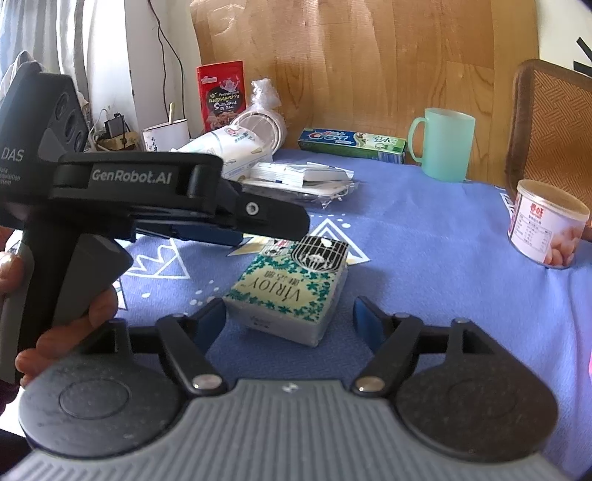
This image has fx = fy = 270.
> So how far away from us is the spot at (172, 300) in this picture? (Unit: inches) Roughly is fine. Answer in a sentence.
Looking through the camera, the spot at (172, 300) is about 7 inches away.
> For this image, determine the depth of the spot at (388, 166). (Unit: inches) Roughly is fine. Answer in a sentence.
The camera is separated from the spot at (388, 166) by 16 inches.
> Under 5.9 inches from the camera, the spot at (408, 345)? (yes/no)
yes
> Need the farther of the spot at (366, 236) and the spot at (103, 257) from the camera. Answer in a sentence.
From the camera's viewpoint, the farther of the spot at (366, 236) and the spot at (103, 257) is the spot at (366, 236).
> Check which of the spot at (241, 20) and the spot at (268, 286) is farther from the camera. Answer in a sentence.
In this photo, of the spot at (241, 20) and the spot at (268, 286), the more distant one is the spot at (241, 20).
> how far between the spot at (172, 300) and the spot at (408, 345)
(Unit: inches) Roughly is fine. Reply in plain English.
Straight-line distance, the spot at (172, 300) to the spot at (408, 345): 6 inches.
